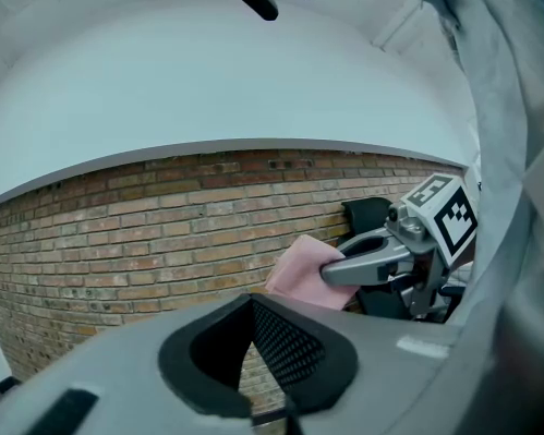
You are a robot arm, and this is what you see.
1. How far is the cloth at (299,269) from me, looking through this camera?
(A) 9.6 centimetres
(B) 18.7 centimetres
B
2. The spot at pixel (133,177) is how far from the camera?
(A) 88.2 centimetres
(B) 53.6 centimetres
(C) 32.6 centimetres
B
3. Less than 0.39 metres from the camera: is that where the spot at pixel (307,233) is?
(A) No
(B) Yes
A
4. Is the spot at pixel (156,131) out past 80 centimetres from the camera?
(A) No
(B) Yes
A
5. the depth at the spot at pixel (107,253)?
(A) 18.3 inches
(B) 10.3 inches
A
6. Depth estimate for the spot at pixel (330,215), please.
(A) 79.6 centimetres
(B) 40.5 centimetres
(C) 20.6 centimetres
A
